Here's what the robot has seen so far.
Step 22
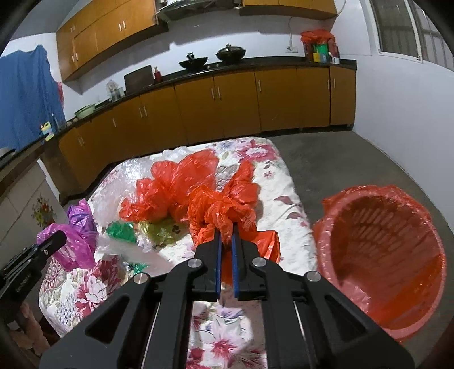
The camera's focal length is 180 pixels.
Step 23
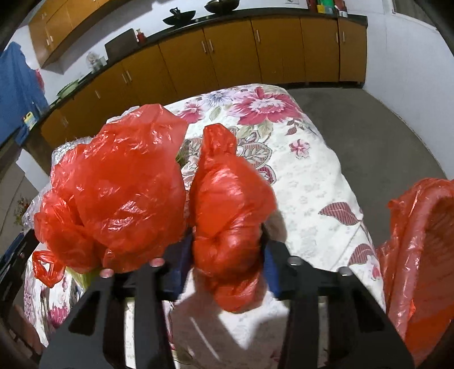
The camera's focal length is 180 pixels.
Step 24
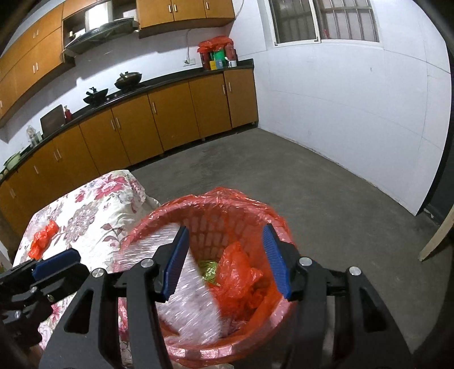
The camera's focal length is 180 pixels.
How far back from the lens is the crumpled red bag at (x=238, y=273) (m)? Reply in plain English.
Along the camera's viewing axis, the crumpled red bag at (x=238, y=273) is 0.27 meters out.
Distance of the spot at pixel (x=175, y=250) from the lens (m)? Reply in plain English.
The estimated depth of the spot at pixel (x=175, y=250) from the camera is 0.09 meters.
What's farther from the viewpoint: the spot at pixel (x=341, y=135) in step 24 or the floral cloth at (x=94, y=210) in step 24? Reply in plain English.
Out of the spot at pixel (x=341, y=135) in step 24 and the floral cloth at (x=94, y=210) in step 24, the one further from the camera is the spot at pixel (x=341, y=135) in step 24.
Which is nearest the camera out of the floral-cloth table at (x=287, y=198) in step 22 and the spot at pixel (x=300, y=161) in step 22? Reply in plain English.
From the camera's viewpoint, the closer of the floral-cloth table at (x=287, y=198) in step 22 and the spot at pixel (x=300, y=161) in step 22 is the floral-cloth table at (x=287, y=198) in step 22.
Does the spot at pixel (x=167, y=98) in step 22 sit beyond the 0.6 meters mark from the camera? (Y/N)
Y
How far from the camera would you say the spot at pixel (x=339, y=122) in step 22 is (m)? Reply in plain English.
Relative to the camera, the spot at pixel (x=339, y=122) in step 22 sits at a depth of 1.60 meters.
